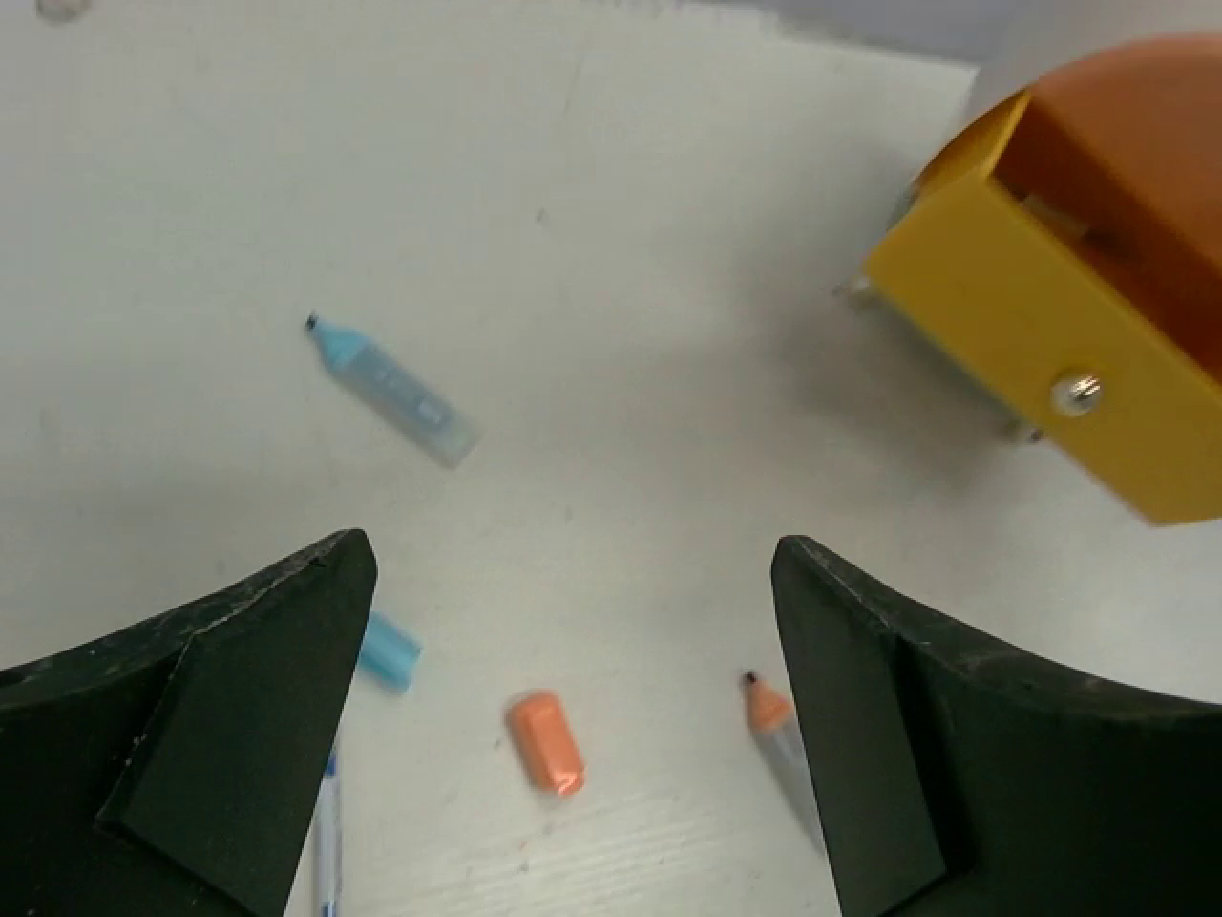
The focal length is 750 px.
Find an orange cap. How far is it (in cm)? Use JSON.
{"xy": [547, 742], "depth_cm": 34.3}
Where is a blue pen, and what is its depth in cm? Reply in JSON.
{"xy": [329, 841], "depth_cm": 31.4}
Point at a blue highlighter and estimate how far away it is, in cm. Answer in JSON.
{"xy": [392, 392], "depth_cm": 37.0}
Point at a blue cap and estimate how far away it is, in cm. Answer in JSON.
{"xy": [388, 650], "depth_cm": 32.8}
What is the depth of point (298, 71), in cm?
41.6
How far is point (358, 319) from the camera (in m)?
0.387
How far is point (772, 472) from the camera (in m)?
0.446
